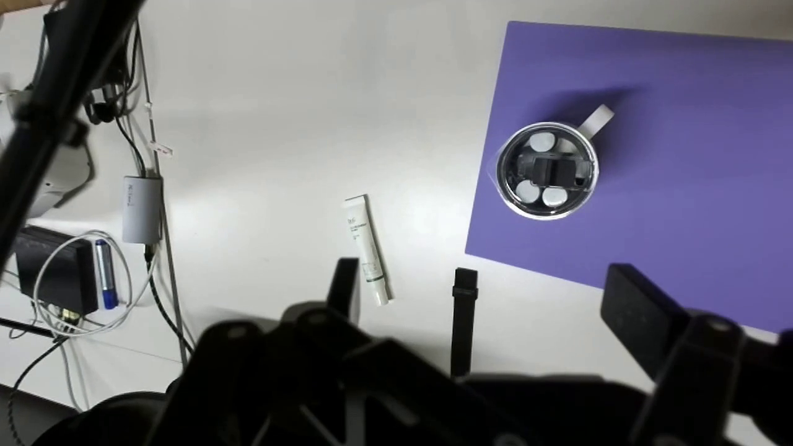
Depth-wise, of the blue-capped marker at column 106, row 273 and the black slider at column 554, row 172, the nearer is the black slider.
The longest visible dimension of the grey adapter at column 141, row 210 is 0.105 metres.
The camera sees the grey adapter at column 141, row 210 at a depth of 0.702 metres.
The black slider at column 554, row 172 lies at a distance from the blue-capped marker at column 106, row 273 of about 0.771 metres.
